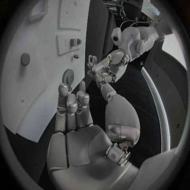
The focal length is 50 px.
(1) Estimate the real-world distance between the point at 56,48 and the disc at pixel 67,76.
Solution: 0.094 m
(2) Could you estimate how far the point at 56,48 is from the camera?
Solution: 0.111 m
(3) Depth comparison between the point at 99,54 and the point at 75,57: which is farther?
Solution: the point at 99,54
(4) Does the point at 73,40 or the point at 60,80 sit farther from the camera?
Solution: the point at 60,80
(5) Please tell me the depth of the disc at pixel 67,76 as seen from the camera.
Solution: 0.188 m
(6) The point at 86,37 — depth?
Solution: 0.214 m
